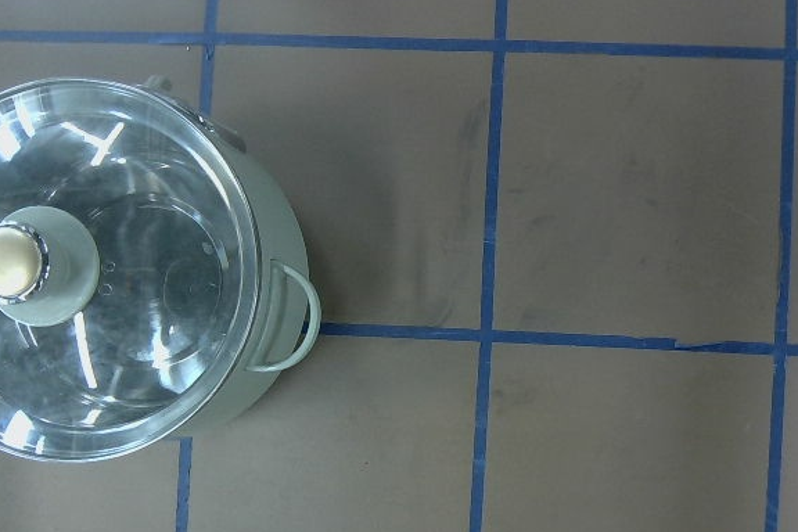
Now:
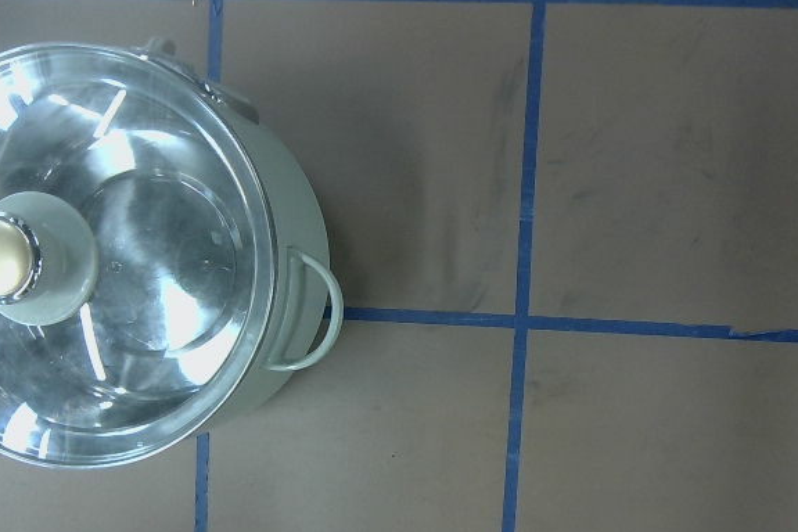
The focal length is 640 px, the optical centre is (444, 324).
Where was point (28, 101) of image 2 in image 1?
[30, 132]
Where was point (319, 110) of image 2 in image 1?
[300, 143]
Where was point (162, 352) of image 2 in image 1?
[150, 363]
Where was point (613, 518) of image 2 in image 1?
[572, 520]
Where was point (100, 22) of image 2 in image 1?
[100, 63]
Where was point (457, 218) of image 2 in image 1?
[426, 241]
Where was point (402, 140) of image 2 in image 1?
[376, 171]
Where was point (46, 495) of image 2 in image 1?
[31, 505]
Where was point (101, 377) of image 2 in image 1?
[92, 385]
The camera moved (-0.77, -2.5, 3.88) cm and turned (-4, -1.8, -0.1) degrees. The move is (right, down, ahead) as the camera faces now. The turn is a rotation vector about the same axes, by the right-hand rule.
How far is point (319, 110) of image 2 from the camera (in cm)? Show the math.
In image 1: (300, 143)
Lens distortion: small
Corrected for the turn = (300, 143) rotated by (4, 1.8, 0.1) degrees = (318, 95)
Shift in y = 95 − 110 = -15 px
Pixels from centre = 95 − 324 = -229 px
Depth = (focal length × move down − pixels from centre × move ahead) ÷ shift = (640 × (-2.5) − (-229) × 3.88) ÷ (-15) = (-1600 − (-888.52)) ÷ (-15) = -711.48 ÷ (-15) = 47.4 cm
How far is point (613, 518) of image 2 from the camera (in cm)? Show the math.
In image 1: (572, 520)
Lens distortion: small
Corrected for the turn = (572, 520) rotated by (4, 1.8, 0.1) degrees = (590, 473)
Shift in y = 473 − 518 = -45 px
Pixels from centre = 473 − 324 = 149 px
Depth = (focal length × move down − pixels from centre × move ahead) ÷ shift = (640 × (-2.5) − 149 × 3.88) ÷ (-45) = (-1600 − 578.12) ÷ (-45) = -2178.12 ÷ (-45) = 48.4 cm
